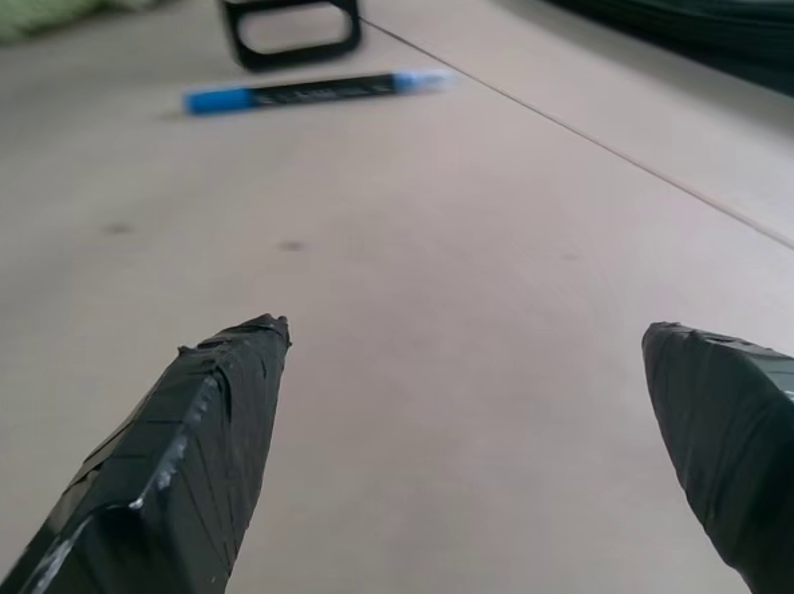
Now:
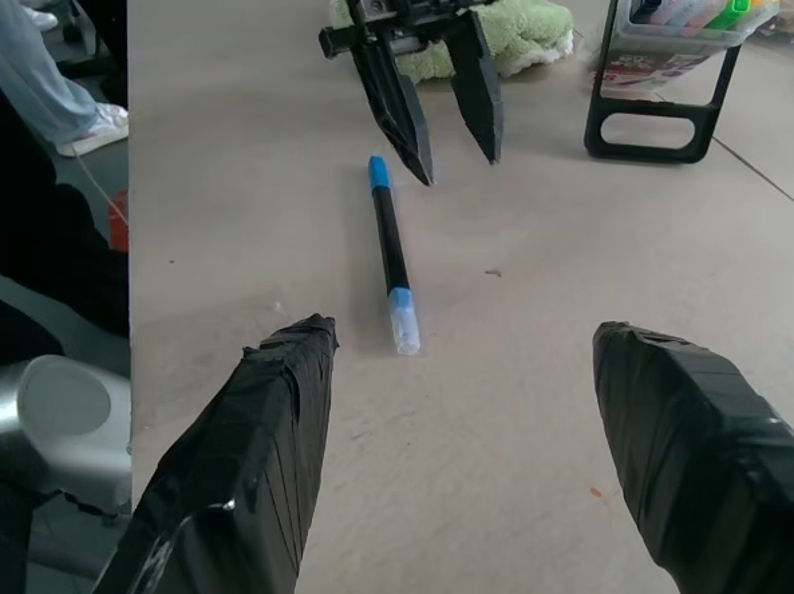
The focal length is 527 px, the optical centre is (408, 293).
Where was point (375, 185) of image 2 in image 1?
out of view
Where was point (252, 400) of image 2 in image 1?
on the gripper
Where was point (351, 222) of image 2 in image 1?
out of view
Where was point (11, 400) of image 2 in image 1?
out of view
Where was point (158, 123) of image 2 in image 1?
out of view
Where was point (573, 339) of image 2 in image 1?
[198, 279]
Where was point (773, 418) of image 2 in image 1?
on the gripper
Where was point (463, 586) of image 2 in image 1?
out of view
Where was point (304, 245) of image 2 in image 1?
out of view
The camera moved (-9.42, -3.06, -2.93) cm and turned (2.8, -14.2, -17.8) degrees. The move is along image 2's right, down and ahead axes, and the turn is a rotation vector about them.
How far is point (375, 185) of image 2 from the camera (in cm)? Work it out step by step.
Match in image 1: out of view, so can't triangulate
Depth ≈ 29.0 cm
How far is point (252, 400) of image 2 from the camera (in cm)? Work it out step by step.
Match in image 1: it moves with the camera, so can't triangulate
Depth ≈ 6.8 cm
